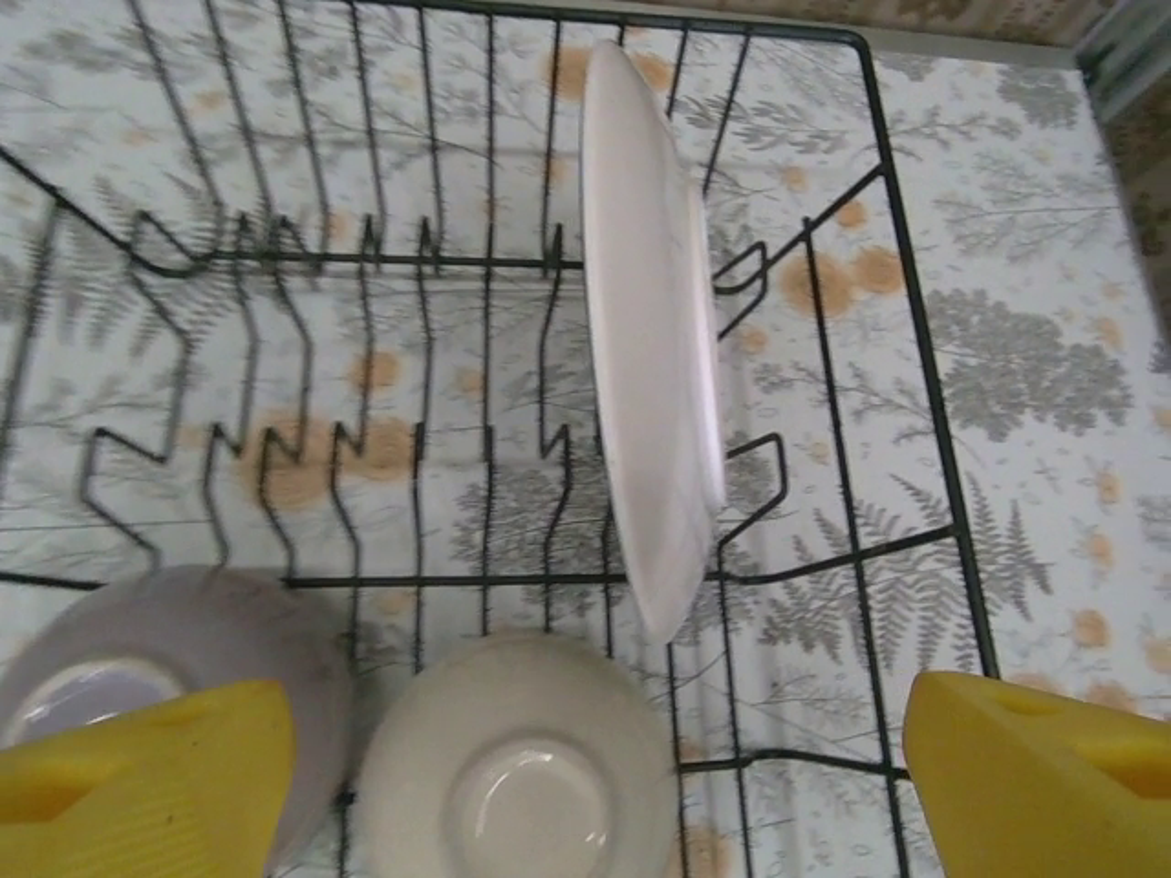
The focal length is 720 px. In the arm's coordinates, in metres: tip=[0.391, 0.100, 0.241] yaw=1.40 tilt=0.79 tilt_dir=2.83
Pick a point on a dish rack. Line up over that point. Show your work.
Dish rack: at (921, 339)
Going straight down, the gripper lands at: (534, 700)
Offset right in the picture ≈ 0.132 m
Offset up in the picture ≈ 0.117 m
Picture right, in the arm's axes = (cos(yaw), sin(yaw)) = (cos(1.40), sin(1.40)) = (0.170, 0.985)
Picture up, in the arm's axes = (-sin(yaw), cos(yaw)) = (-0.985, 0.170)
Move = offset right * picture right + offset up * picture up = 0.132 * (0.170, 0.985) + 0.117 * (-0.985, 0.170) = (-0.093, 0.150) m
New position = tip + move = (0.391, 0.100) + (-0.093, 0.150) = (0.298, 0.250) m
Length of the move = sqrt((-0.093)^2 + 0.150^2) = 0.176 m
Lined up before the move (within 0.02 m)? 0.176 >= 0.02, so no
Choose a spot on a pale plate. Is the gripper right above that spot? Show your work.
Pale plate: at (650, 366)
Going straight down, the gripper lands at: (534, 700)
Offset right in the picture ≈ 0.023 m
Offset up in the picture ≈ 0.078 m
Picture right, in the arm's axes = (cos(yaw), sin(yaw)) = (cos(1.40), sin(1.40)) = (0.170, 0.985)
Picture up, in the arm's axes = (-sin(yaw), cos(yaw)) = (-0.985, 0.170)
Move = offset right * picture right + offset up * picture up = 0.023 * (0.170, 0.985) + 0.078 * (-0.985, 0.170) = (-0.073, 0.036) m
New position = tip + move = (0.391, 0.100) + (-0.073, 0.036) = (0.318, 0.136) m
Length of the move = sqrt((-0.073)^2 + 0.036^2) = 0.081 m
Lined up (within 0.02 m)? 0.081 >= 0.02, so no
